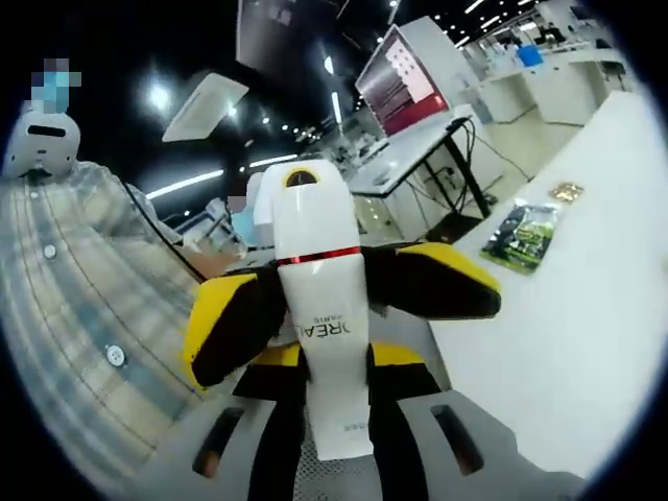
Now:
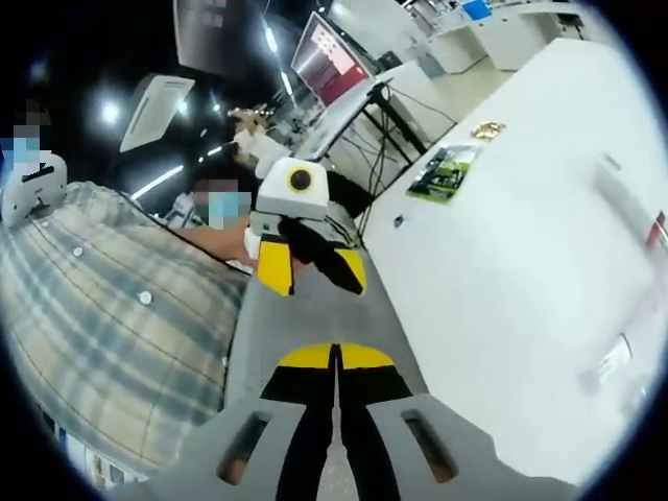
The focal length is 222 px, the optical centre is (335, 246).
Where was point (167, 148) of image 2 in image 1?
[210, 150]
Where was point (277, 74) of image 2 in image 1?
[329, 98]
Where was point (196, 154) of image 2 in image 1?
[238, 163]
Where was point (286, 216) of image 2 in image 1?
hidden
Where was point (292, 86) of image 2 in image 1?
[345, 112]
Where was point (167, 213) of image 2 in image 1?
[198, 213]
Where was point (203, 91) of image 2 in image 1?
[255, 100]
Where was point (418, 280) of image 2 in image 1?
[489, 368]
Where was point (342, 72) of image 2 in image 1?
[416, 100]
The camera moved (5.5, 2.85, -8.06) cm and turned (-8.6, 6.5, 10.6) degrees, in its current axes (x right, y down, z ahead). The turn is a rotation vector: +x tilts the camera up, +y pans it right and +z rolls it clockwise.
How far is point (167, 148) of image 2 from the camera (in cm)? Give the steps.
In image 1: (210, 150)
Lens distortion: too large to triangulate
Depth by eye ≈ 277.0 cm
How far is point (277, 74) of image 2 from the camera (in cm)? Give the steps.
In image 1: (329, 98)
Lens distortion: too large to triangulate
Depth by eye ≈ 363.2 cm
